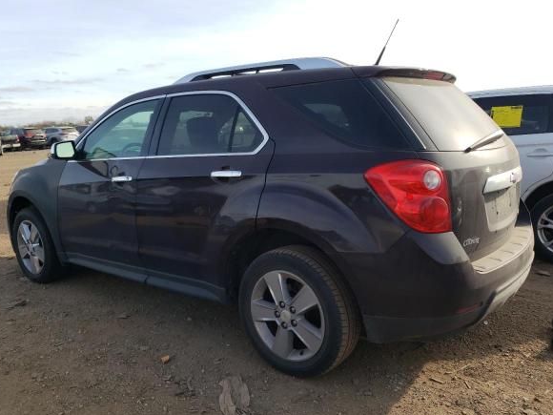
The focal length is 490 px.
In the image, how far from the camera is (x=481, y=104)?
5.51 metres

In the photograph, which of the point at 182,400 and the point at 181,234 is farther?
the point at 181,234

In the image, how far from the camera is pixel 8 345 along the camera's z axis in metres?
3.56

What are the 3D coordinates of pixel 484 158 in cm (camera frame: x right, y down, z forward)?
(118, -27, 279)

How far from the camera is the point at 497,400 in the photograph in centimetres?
269

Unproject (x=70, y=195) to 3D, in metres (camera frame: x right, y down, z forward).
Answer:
(-1.79, -0.11, 4.27)

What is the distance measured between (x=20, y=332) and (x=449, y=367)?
123 inches

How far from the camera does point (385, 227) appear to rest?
8.13ft

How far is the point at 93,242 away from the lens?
4.10 metres

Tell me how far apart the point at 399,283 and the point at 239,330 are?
158 centimetres

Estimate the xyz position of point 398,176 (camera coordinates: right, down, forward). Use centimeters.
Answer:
(60, -15, 246)

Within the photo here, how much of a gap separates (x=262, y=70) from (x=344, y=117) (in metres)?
1.03

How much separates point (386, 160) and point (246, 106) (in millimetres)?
1067

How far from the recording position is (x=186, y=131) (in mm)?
3489

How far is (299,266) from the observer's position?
2780 mm

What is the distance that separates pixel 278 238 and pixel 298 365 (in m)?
0.77

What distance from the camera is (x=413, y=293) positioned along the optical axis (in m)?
2.49

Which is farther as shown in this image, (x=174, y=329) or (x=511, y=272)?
(x=174, y=329)

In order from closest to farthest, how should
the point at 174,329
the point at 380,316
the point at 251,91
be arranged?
the point at 380,316 < the point at 251,91 < the point at 174,329

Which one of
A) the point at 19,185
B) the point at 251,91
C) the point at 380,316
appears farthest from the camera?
the point at 19,185

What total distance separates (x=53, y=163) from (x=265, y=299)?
2.65 m

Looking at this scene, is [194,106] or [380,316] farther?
[194,106]

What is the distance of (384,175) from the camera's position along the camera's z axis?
2483mm
